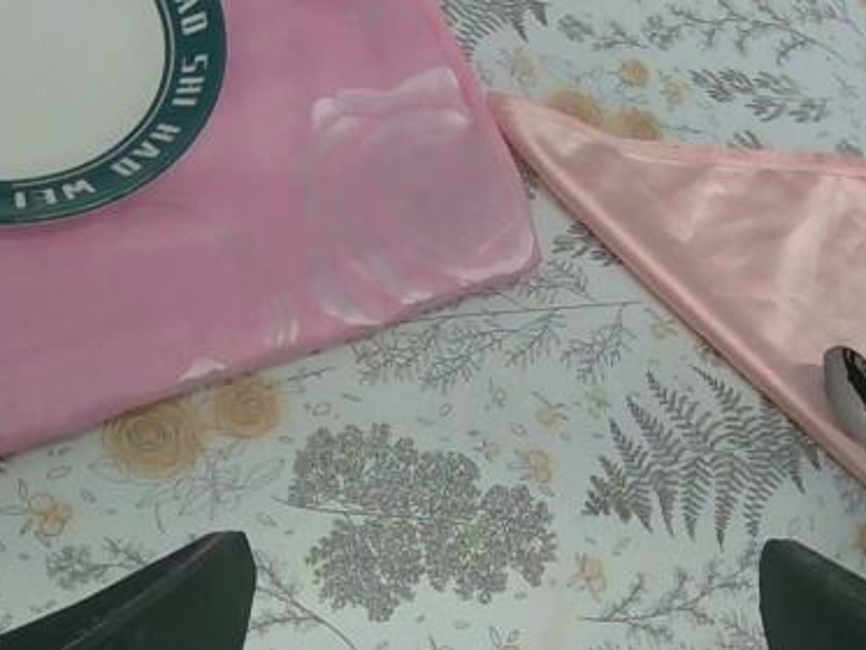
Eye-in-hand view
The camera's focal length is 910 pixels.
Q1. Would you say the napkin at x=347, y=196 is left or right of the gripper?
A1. I'm going with left.

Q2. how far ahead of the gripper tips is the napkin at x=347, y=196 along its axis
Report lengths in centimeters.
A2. Still 29.0cm.

